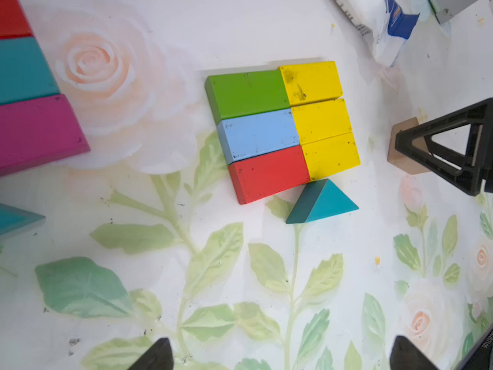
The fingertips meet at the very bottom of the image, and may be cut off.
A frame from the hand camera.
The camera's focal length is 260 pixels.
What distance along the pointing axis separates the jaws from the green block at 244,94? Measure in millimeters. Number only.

151

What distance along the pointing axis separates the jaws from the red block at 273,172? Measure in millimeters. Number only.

131

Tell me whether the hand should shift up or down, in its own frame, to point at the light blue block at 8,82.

up

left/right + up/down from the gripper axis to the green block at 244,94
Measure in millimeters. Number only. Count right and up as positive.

-30, 68

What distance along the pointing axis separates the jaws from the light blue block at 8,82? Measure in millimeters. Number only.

86

